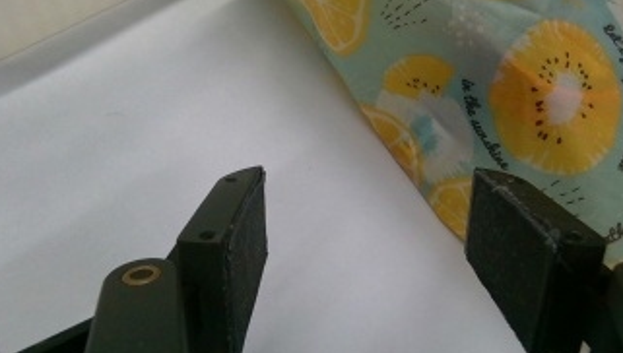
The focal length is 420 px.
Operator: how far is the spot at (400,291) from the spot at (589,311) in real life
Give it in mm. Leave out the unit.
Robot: 97
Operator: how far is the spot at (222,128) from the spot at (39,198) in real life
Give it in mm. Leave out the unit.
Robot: 70
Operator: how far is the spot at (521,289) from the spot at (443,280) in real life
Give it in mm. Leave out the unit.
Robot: 92
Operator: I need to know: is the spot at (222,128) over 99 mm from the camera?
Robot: Yes.
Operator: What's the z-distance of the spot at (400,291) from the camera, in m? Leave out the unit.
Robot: 0.163
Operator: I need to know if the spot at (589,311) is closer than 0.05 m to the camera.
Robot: No.
